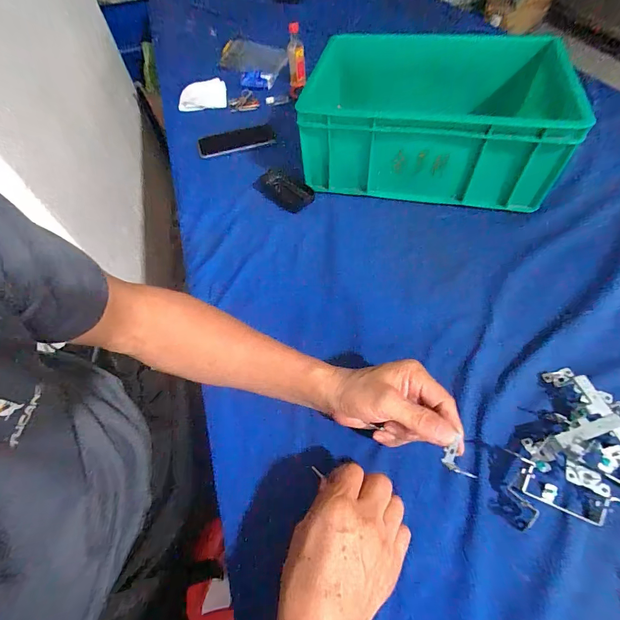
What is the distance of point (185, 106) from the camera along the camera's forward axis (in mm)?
790

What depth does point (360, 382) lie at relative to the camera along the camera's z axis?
0.32 meters

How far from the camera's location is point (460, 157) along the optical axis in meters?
0.50

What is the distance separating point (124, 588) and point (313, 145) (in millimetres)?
620

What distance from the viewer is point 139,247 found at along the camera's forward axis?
106.5cm

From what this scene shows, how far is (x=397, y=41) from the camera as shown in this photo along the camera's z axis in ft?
2.01

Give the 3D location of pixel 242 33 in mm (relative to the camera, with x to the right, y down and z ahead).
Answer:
(-189, -778, 941)

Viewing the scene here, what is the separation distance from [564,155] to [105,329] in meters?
0.63

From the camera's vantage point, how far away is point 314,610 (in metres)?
0.23

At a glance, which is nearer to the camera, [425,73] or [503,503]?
[503,503]

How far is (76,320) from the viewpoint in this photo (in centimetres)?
26.0

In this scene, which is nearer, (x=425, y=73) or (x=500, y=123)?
(x=500, y=123)

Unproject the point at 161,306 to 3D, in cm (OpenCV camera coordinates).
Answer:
(-15.4, -0.3, 34.7)

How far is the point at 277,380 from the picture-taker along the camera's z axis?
35.2 cm

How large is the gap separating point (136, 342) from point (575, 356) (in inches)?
19.47

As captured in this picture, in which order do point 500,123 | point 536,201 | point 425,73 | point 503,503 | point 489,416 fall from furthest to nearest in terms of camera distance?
1. point 425,73
2. point 536,201
3. point 500,123
4. point 489,416
5. point 503,503

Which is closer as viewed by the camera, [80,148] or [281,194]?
[281,194]

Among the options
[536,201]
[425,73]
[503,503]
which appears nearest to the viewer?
[503,503]

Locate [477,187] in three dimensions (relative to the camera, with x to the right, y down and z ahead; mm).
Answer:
(269, -196, 534)

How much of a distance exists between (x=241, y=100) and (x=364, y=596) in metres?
0.90

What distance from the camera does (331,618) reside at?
22.4 cm

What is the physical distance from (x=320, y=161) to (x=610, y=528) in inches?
23.06

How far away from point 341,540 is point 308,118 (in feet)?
1.75
